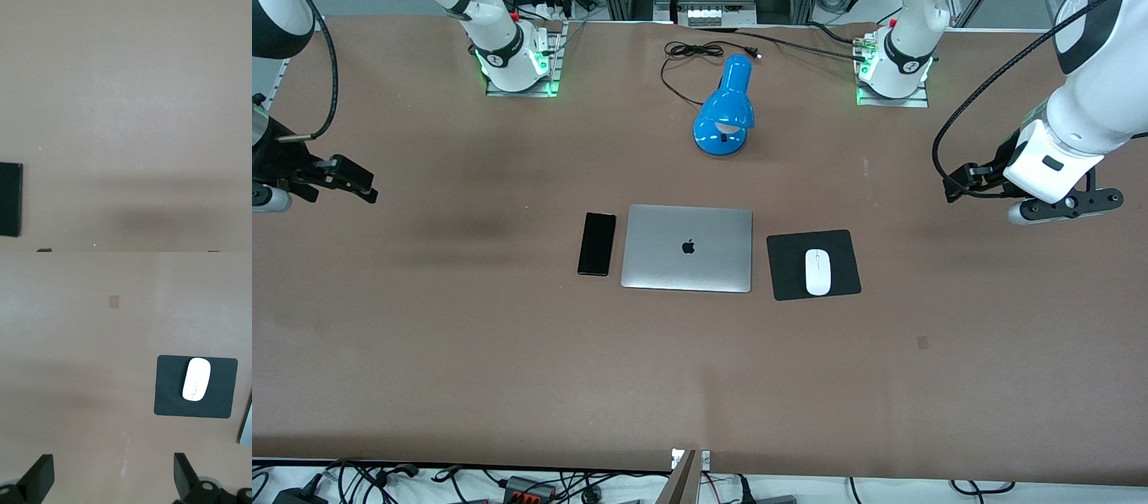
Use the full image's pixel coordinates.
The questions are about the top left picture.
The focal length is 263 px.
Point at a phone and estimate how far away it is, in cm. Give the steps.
Pixel: (3, 199)
Edge pixels: (3, 235), (4, 162)
Apparent size = √((4 - 3)² + (235 - 162)²) = 73 px
True size ≈ 15.6 cm
Depth = focal length · true size / apparent size = 263 · 15.6 / 73 = 56.2 cm
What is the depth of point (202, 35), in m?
0.518
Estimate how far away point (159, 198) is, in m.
0.550
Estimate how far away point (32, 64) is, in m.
0.525
